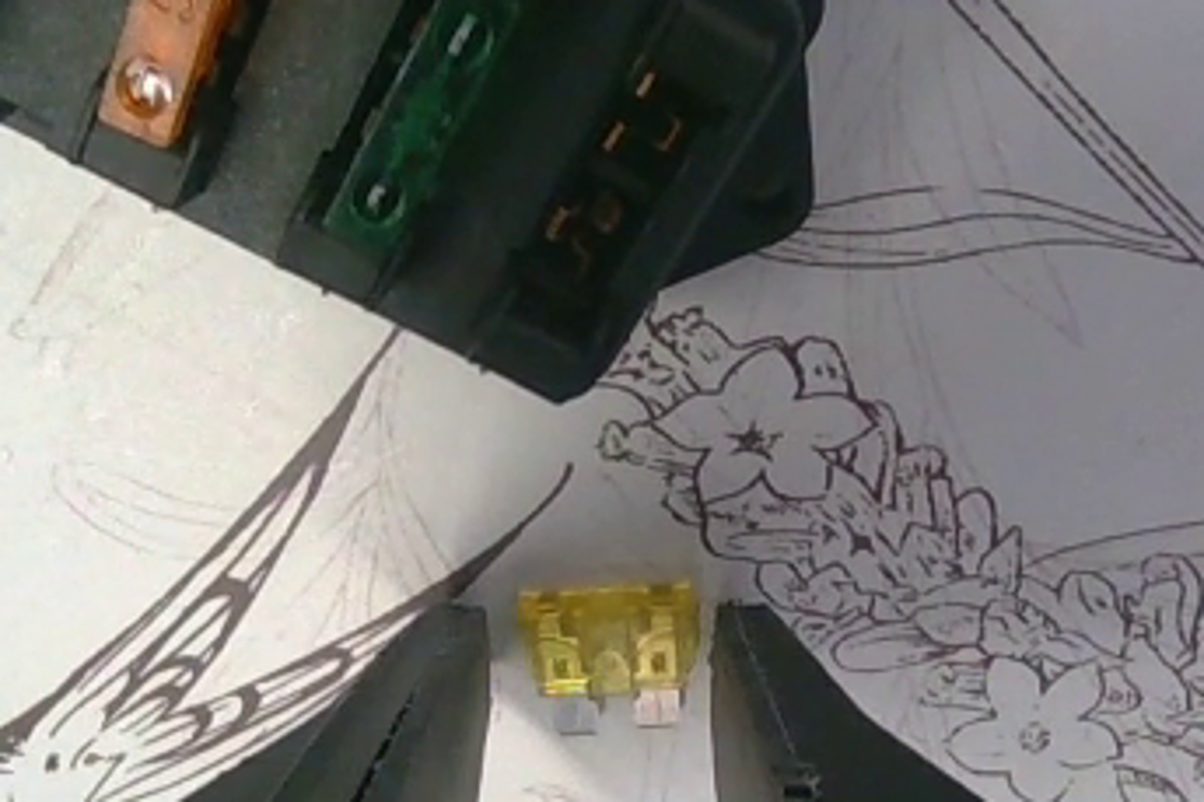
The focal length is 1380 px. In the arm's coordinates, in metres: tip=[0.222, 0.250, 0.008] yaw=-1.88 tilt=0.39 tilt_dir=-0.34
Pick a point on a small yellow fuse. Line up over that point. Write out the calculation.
Small yellow fuse: pixel (610, 646)
Going straight down, the gripper lands at: (560, 633)
Error right in the image ≈ 0.005 m
Error up in the image ≈ 0.000 m
Image right, in the arm's axes = (cos(yaw), sin(yaw)) = (cos(-1.88), sin(-1.88)) = (-0.304, -0.953)
Image up, in the arm's axes = (-sin(yaw), cos(yaw)) = (0.953, -0.304)
Move = error right * image right + error up * image up = 0.005 * (-0.304, -0.953) + 0.000 * (0.953, -0.304) = (-0.002, -0.005) m
Goal = tip + move = (0.222, 0.250) + (-0.002, -0.005) = (0.220, 0.245) m
Length of the move = sqrt((-0.002)^2 + (-0.005)^2) = 0.005 m
Lined up before moving (within 0.02 m)? 0.005 < 0.02, so yes
